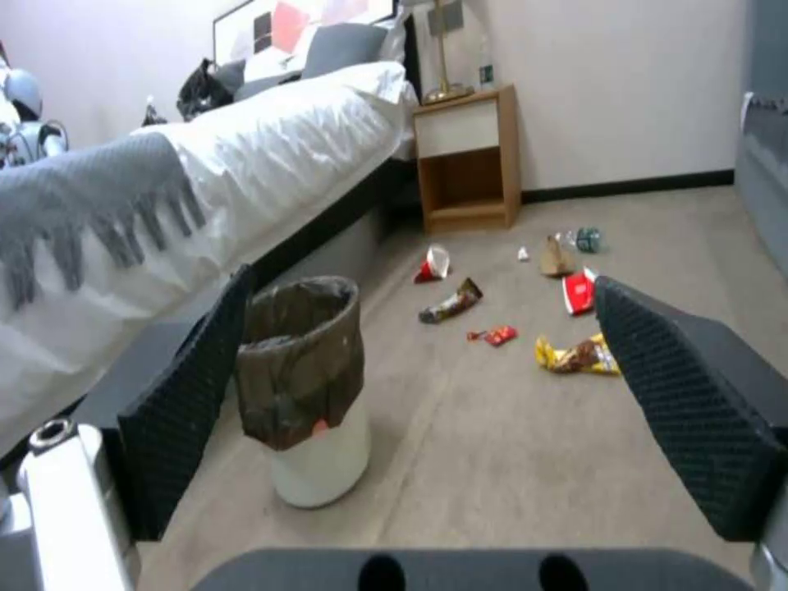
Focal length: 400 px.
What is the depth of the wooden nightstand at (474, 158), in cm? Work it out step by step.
Actual span ~ 45.1 cm
Endpoints: (417, 162), (519, 156)
Apparent span = sqrt((519 - 417)**2 + (162 - 156)**2) = 102 px
Distance = focal length * actual span / apparent span = 400 * 45.1 / 102 = 176.9 cm
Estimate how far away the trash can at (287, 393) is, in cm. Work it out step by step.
Actual span ~ 20.2 cm
Endpoints: (239, 398), (361, 388)
Apparent span = sqrt((361 - 239)**2 + (398 - 388)**2) = 122 px
Distance = focal length * actual span / apparent span = 400 * 20.2 / 122 = 66.2 cm
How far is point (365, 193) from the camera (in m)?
1.565
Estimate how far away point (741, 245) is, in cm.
117.5
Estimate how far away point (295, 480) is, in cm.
69.2
